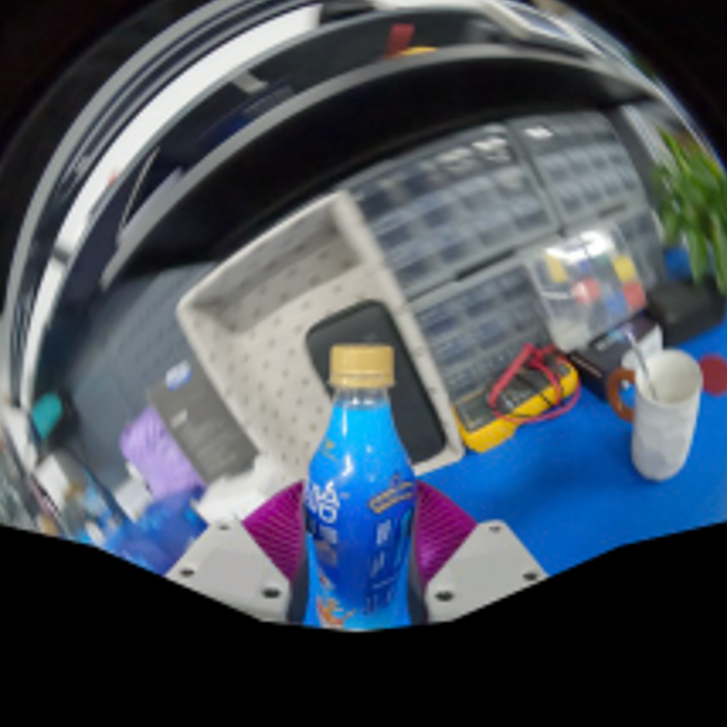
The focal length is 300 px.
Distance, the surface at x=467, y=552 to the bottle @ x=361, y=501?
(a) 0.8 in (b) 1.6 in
b

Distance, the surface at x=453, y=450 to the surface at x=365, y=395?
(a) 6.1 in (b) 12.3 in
b

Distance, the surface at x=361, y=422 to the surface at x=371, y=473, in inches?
0.7 in

